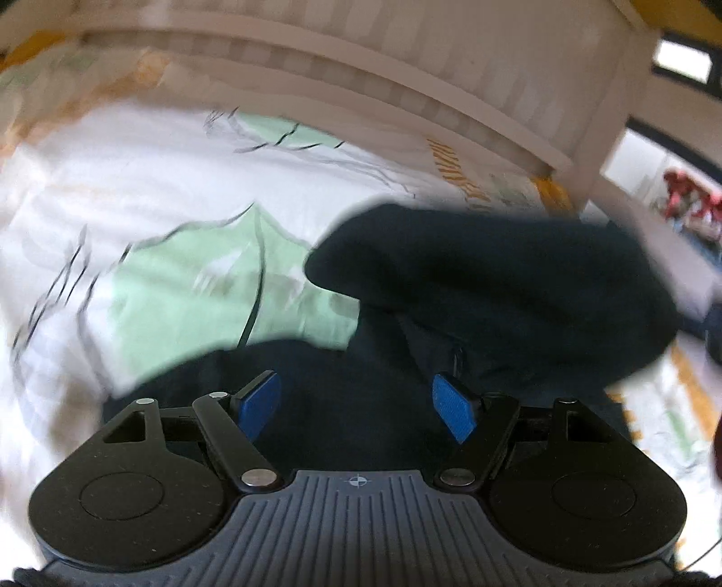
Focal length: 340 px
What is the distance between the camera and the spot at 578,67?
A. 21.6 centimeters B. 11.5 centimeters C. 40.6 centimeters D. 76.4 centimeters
D.
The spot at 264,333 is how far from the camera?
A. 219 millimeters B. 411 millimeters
A.
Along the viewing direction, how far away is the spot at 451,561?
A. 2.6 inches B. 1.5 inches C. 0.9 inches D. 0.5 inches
B.
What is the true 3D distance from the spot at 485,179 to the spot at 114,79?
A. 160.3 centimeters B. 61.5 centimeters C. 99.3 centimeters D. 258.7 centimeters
C.
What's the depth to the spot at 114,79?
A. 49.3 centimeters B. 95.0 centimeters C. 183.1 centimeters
A.
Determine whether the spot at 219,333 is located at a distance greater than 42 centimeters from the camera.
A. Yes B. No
B.
